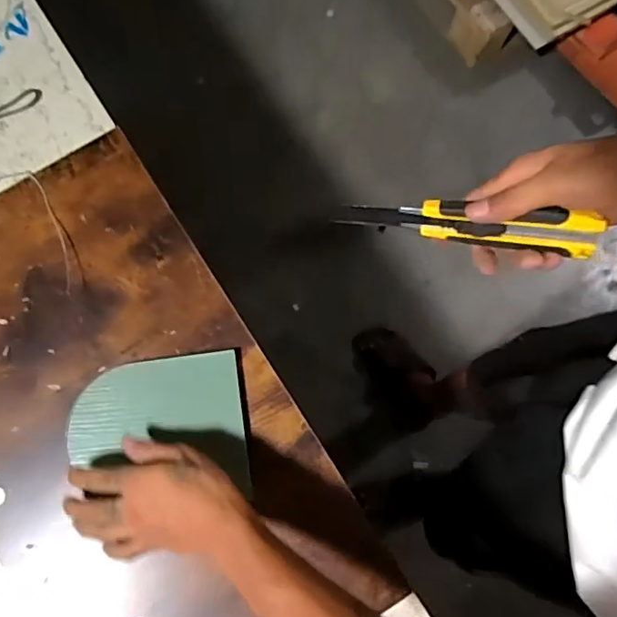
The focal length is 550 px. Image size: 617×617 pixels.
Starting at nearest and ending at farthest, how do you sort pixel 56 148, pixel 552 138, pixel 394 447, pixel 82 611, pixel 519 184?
pixel 519 184 → pixel 82 611 → pixel 56 148 → pixel 394 447 → pixel 552 138

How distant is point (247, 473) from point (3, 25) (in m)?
0.589

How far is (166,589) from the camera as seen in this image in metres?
0.492

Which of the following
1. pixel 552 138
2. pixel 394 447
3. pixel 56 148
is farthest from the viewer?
pixel 552 138

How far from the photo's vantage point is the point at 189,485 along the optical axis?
1.439ft

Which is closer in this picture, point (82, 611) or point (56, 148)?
point (82, 611)

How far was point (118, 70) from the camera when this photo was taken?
1.579 m

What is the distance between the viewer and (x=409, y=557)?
4.155 ft

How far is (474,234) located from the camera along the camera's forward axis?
1.422ft

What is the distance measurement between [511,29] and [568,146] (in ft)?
4.770

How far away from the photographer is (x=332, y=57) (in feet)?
5.788

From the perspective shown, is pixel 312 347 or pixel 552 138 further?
pixel 552 138

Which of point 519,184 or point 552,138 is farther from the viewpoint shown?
point 552,138

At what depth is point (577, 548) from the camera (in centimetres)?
45.8

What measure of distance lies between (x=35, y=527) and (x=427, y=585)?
3.350 feet

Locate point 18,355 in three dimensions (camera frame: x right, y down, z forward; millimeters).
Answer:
(-298, 48, 539)

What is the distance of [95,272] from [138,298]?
56mm

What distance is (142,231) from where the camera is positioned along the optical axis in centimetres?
58.4

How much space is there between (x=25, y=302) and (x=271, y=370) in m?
0.266

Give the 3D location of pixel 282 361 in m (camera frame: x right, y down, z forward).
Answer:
(-0.068, 0.134, 1.359)

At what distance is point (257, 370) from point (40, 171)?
0.331 metres

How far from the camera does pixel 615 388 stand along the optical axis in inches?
18.30

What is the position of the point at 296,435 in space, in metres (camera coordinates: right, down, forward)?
(-0.013, 0.127, 0.541)
